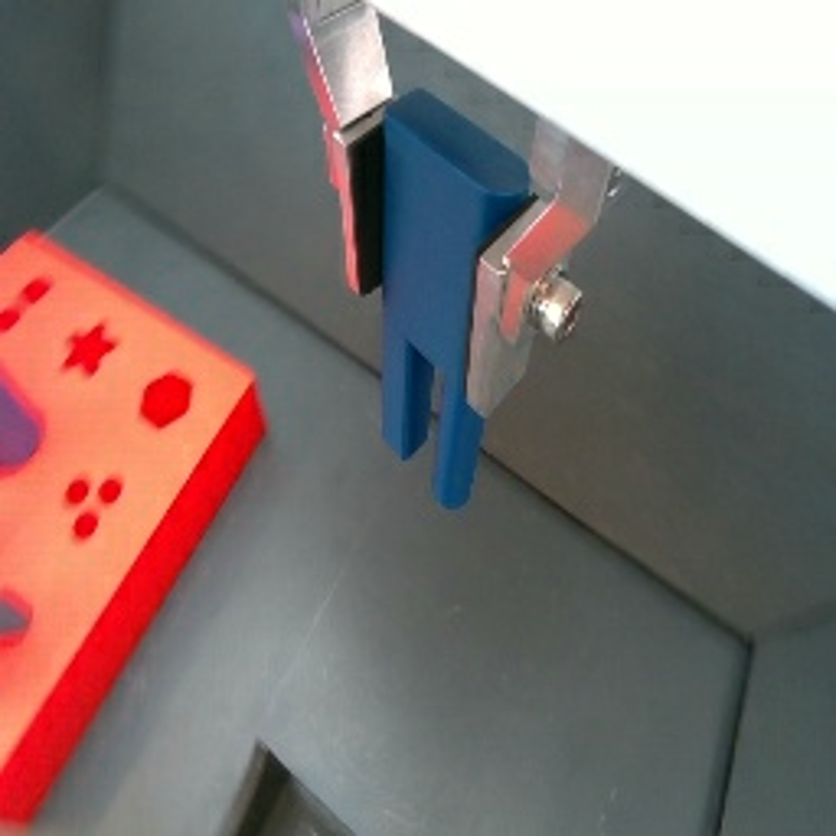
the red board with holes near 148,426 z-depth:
0.334 m
